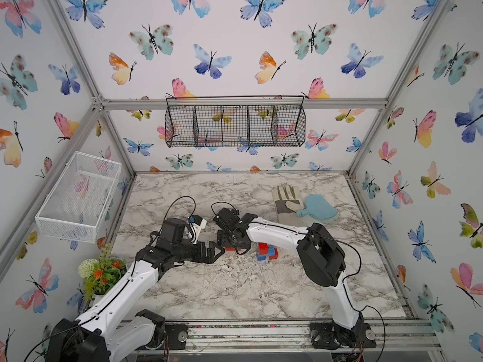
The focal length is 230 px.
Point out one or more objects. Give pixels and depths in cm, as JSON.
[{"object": "potted artificial flower plant", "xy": [99, 275], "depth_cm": 69.1}, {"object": "aluminium front rail", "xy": [264, 335], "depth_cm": 76.4}, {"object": "grey white work glove", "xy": [292, 195], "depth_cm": 112.3}]
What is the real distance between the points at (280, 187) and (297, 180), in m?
0.12
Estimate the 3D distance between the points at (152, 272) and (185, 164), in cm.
78.0
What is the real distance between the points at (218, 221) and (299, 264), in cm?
39.7
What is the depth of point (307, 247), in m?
0.53
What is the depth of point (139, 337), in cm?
57.9
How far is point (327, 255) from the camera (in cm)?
55.7
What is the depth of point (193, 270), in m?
0.90
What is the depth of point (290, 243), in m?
0.57
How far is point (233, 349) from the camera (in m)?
0.74
